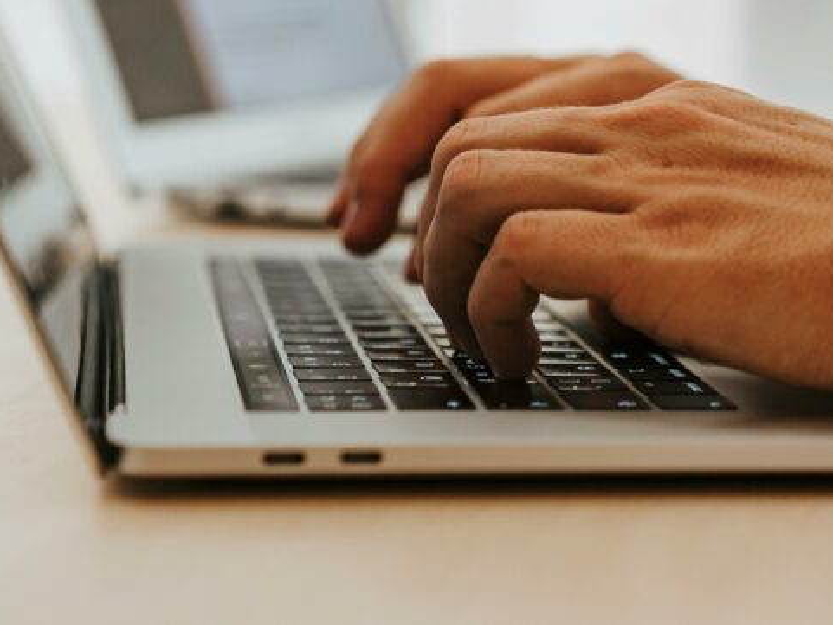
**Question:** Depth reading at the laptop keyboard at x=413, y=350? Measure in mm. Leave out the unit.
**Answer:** 704

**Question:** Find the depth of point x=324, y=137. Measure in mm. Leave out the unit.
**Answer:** 1132

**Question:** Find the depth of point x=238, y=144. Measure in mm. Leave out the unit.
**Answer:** 1071

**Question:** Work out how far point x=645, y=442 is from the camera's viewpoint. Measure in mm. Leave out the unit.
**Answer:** 633

